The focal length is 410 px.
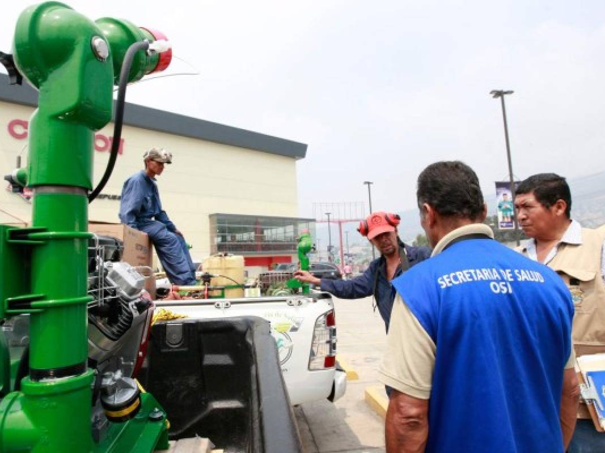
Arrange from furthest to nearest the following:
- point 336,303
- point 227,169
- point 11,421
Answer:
point 227,169, point 336,303, point 11,421

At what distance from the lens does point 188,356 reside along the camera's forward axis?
231cm

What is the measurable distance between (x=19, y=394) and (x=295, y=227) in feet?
141

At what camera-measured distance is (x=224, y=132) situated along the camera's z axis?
137ft

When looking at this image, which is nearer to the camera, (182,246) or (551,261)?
(551,261)

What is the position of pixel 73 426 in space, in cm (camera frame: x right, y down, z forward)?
(-61, 54, 110)

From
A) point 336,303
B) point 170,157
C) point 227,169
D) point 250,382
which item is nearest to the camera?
point 250,382

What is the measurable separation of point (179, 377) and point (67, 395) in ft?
4.31

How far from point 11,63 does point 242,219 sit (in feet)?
125

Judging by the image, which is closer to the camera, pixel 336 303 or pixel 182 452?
pixel 182 452

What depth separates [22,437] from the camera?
3.45 feet

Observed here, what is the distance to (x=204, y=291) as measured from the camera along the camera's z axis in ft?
14.8

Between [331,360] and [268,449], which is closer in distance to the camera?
[268,449]

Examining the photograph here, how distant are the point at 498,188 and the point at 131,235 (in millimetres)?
16535

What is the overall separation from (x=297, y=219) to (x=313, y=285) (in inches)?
1554

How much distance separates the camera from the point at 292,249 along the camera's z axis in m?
42.5

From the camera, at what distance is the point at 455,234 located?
1.67 meters

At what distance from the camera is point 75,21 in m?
1.16

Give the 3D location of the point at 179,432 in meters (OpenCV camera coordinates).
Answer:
(-0.69, 1.15, 2.28)

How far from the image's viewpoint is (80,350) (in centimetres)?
114

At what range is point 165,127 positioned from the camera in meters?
36.6

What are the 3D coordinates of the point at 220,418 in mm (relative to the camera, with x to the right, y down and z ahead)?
(-459, 1081, 2297)

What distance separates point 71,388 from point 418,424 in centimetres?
113
